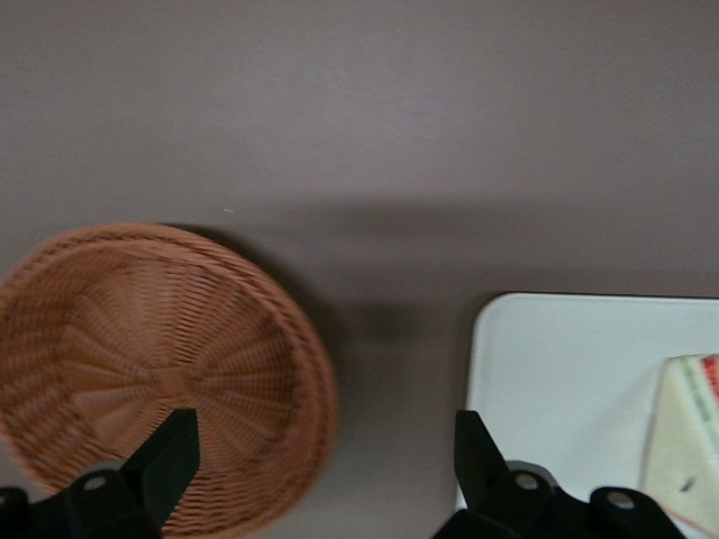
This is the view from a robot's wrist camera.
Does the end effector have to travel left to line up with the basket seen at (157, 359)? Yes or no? Yes.
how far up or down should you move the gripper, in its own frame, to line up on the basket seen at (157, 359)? Down: 5.9 cm.
